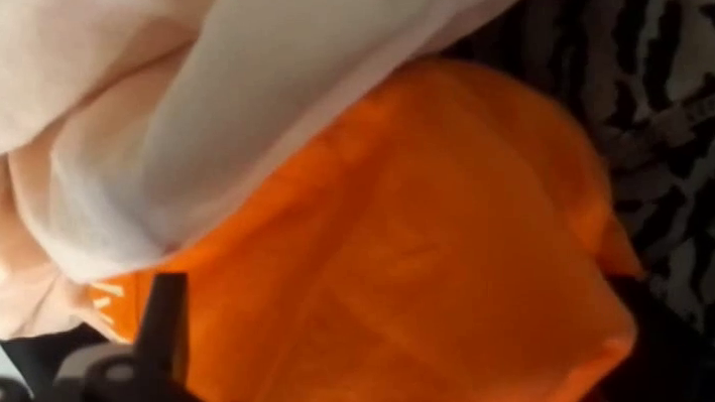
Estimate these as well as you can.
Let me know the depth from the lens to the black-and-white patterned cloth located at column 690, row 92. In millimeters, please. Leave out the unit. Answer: 165
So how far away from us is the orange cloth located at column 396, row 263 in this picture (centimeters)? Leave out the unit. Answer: 13.7
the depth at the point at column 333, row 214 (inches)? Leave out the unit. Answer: 5.8
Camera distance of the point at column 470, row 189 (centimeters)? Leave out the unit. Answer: 14.0
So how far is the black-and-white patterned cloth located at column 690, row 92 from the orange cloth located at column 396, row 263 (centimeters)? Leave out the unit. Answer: 7.5
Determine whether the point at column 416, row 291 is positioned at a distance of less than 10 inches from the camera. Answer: yep
